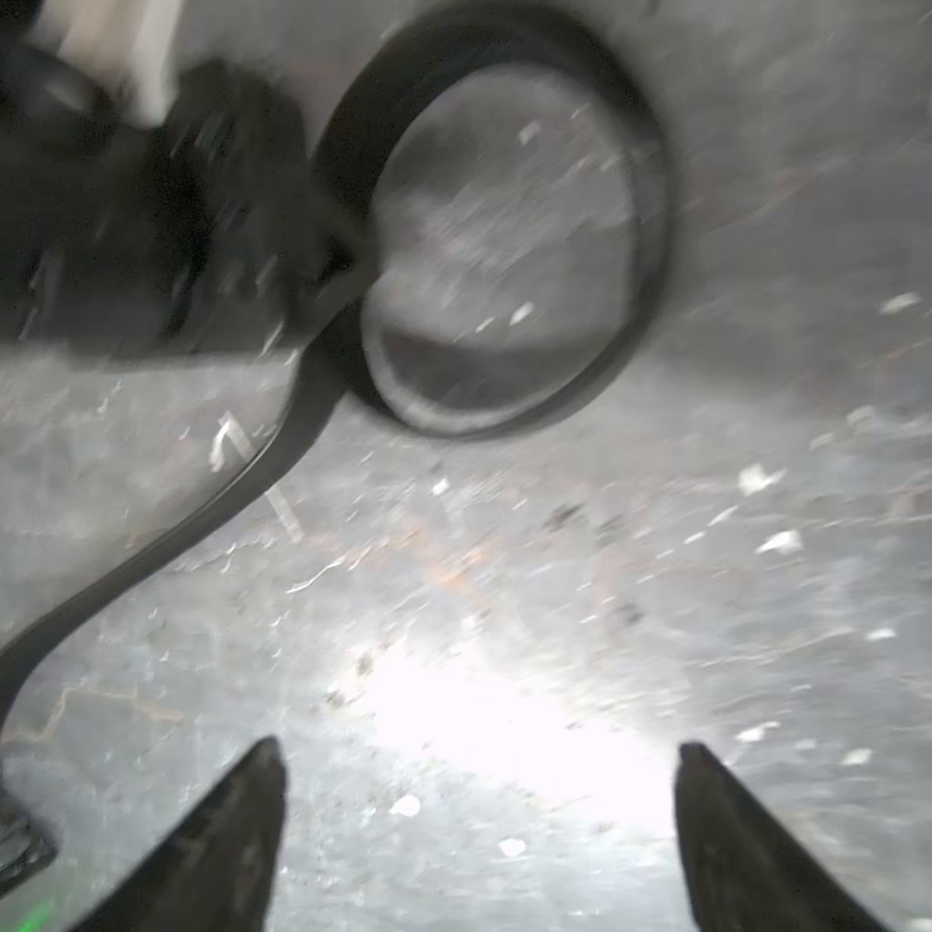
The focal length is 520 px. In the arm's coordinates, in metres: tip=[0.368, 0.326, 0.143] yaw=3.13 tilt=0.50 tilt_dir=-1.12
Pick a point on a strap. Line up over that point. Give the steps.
Strap: at (464, 40)
Going straight down, the gripper lands at: (567, 591)
Error right in the picture ≈ -0.043 m
Error up in the picture ≈ 0.214 m
Picture right, in the arm's axes = (cos(yaw), sin(yaw)) = (cos(3.13), sin(3.13)) = (-1.000, 0.012)
Picture up, in the arm's axes = (-sin(yaw), cos(yaw)) = (-0.012, -1.000)
Move = error right × picture right + error up × picture up = -0.043 × (-1.000, 0.012) + 0.214 × (-0.012, -1.000) = (0.040, -0.215) m
Target = tip + move = (0.368, 0.326) + (0.040, -0.215) = (0.408, 0.111) m
Length of the move = √(0.040² + (-0.215)²) = 0.219 m
Lined up to begin with (within 0.02 m)? 0.219 ≥ 0.02, so no
